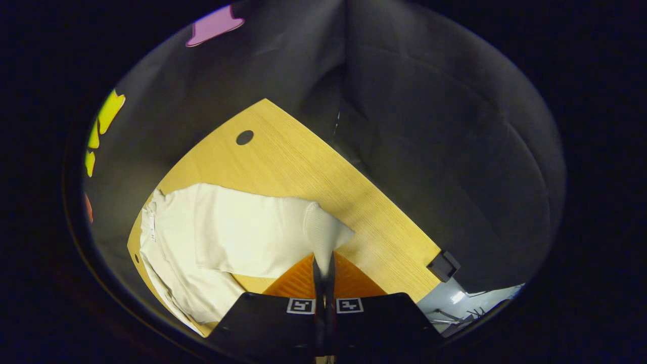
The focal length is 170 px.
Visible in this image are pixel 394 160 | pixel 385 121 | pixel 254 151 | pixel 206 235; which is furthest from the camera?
pixel 394 160

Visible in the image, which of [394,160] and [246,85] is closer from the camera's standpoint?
[246,85]

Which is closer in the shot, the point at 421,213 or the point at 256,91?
the point at 256,91

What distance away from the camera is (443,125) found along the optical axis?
1.284 feet

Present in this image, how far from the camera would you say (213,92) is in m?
0.326

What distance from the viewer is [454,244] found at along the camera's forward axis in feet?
2.218

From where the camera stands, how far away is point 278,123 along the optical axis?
411 millimetres

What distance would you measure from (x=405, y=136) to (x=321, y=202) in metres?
0.500

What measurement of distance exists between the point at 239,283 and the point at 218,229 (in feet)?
0.464

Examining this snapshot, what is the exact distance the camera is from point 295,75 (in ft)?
1.498

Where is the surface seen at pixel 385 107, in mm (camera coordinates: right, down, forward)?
(240, -353, 540)

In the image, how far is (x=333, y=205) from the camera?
0.307 m

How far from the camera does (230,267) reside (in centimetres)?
26.1

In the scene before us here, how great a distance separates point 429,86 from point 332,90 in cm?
44.2

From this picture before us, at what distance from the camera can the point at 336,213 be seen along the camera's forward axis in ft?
0.981

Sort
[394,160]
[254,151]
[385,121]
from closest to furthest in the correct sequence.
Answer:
1. [254,151]
2. [385,121]
3. [394,160]

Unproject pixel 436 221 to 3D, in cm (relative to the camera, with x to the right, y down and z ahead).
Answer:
(62.4, 22.3, 73.1)

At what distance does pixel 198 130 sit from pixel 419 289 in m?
0.777

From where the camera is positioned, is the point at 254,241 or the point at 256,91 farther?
the point at 256,91

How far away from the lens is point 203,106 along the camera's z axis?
34.1 centimetres

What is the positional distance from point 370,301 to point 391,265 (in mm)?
230

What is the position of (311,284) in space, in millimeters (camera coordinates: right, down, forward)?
(-8, 73, 89)

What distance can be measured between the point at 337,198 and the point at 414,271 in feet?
0.749
